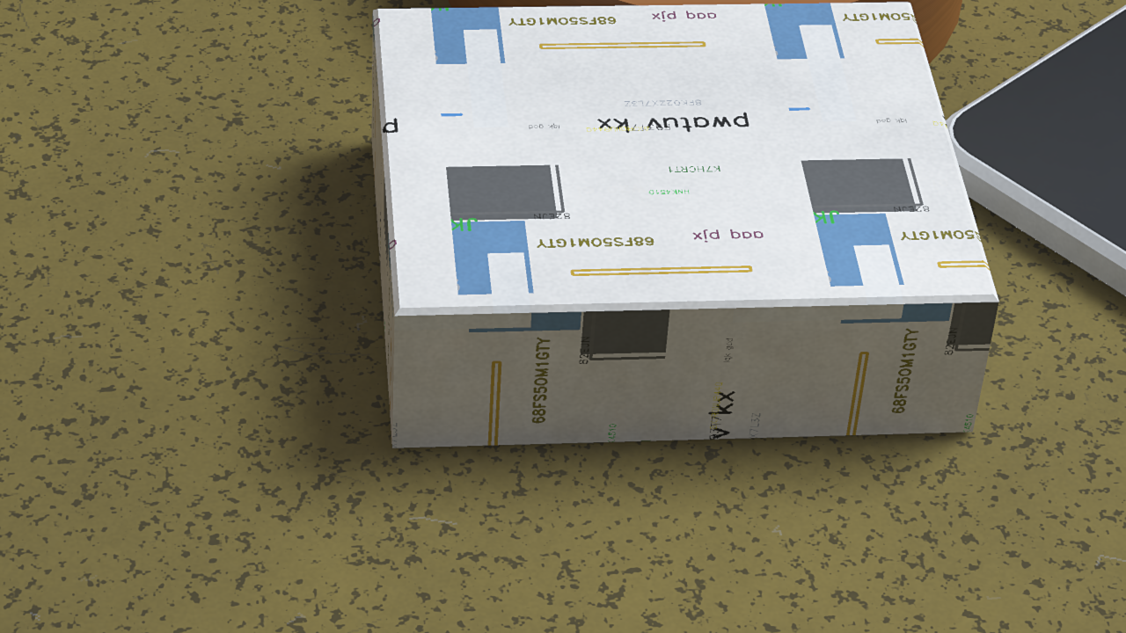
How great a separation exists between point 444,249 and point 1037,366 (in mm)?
99

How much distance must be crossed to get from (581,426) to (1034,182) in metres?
0.094

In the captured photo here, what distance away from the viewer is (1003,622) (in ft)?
1.390

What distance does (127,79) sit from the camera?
50.7 centimetres

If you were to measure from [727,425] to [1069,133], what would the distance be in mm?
92

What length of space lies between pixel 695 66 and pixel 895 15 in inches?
1.46

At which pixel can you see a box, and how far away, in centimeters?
(670, 226), 44.1 centimeters

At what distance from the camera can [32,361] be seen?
454 mm

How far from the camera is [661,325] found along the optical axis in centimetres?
43.0

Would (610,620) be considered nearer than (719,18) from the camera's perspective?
Yes

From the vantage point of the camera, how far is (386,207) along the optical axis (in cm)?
44.3

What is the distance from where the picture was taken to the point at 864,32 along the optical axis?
0.479m

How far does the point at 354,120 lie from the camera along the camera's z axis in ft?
1.645

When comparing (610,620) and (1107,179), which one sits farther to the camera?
(1107,179)

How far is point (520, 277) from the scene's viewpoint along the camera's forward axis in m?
0.431

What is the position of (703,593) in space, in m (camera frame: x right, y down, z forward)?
(0.020, 0.040, 0.425)

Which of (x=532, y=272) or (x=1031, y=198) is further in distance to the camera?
(x=1031, y=198)

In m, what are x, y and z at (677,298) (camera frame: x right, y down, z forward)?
(0.017, -0.003, 0.429)
